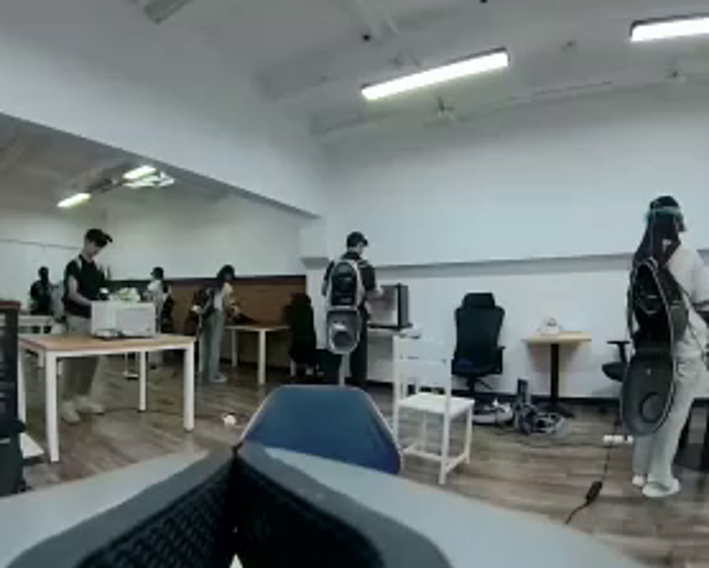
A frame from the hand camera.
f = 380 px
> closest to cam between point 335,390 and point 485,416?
point 335,390
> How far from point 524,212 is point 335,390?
about 11.1 feet
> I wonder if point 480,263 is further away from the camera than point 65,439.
yes
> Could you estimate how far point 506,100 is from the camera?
about 11.8 feet
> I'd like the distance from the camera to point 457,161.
about 13.3 feet
